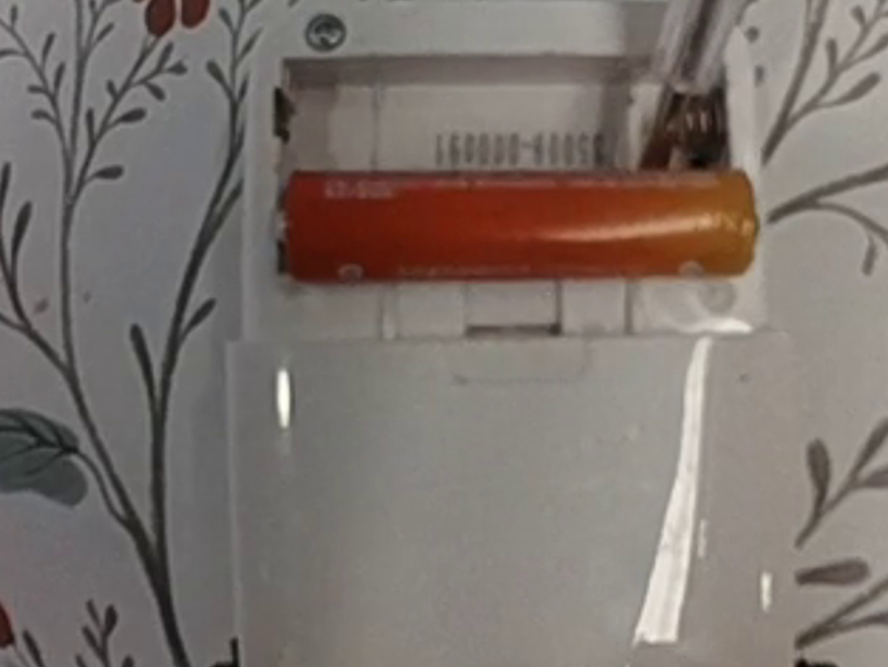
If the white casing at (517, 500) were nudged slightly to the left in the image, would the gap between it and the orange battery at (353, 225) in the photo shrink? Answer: yes
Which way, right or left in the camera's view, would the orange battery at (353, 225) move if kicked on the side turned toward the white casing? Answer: left
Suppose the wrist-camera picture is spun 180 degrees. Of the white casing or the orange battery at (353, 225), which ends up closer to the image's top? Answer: the white casing
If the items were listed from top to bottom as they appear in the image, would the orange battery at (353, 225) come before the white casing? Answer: yes
